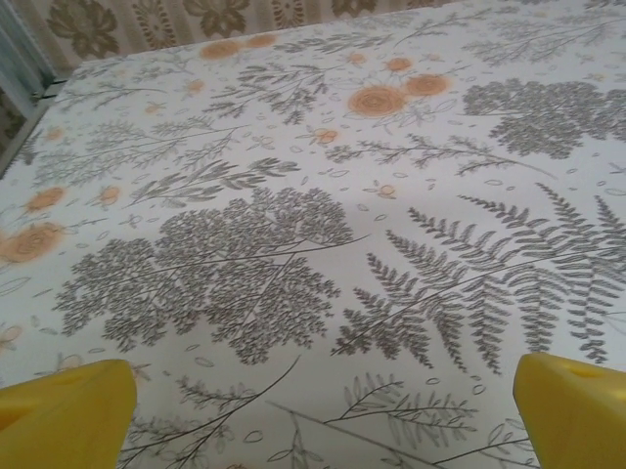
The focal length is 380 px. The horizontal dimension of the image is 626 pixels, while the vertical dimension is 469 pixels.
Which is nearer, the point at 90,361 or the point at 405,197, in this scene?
the point at 90,361

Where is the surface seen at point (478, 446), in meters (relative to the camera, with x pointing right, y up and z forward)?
(0.057, -0.075, 0.133)

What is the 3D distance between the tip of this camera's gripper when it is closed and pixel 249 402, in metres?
0.07

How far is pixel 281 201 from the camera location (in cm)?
22.4

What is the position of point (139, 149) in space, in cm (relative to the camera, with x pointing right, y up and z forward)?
(-12.9, 6.3, 27.6)

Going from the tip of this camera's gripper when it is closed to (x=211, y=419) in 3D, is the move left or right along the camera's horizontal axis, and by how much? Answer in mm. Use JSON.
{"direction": "left", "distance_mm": 43}

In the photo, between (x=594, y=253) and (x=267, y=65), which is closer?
(x=594, y=253)

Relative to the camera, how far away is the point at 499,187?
0.691 feet

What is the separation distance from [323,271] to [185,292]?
70 mm

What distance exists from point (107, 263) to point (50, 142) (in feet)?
0.52

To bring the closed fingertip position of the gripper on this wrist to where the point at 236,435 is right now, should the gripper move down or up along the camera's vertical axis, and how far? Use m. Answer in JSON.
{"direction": "down", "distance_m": 0.043}

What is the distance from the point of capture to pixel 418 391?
14.8 centimetres

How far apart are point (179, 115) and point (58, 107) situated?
0.410 feet

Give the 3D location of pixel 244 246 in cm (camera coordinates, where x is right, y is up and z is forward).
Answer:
(-3.9, -0.6, 20.5)

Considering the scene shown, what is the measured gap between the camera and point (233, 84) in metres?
0.32

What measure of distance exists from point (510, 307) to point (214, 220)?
158mm

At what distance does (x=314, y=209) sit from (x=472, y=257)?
8.7cm

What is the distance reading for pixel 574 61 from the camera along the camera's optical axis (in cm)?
28.3

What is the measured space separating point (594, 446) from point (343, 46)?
0.34 metres

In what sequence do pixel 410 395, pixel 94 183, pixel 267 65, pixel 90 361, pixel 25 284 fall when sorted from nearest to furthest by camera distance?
pixel 410 395, pixel 90 361, pixel 25 284, pixel 94 183, pixel 267 65

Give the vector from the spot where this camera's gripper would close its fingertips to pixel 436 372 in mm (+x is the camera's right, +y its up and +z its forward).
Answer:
(46, -21, 57)

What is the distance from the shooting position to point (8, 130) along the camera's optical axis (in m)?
0.39

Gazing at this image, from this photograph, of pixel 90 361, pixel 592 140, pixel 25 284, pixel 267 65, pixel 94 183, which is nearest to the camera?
pixel 90 361

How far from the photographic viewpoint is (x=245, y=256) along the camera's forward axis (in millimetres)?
201

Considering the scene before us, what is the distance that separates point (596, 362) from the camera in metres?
0.15

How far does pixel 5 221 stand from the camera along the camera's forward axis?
242 millimetres

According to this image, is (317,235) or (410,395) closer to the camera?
(410,395)
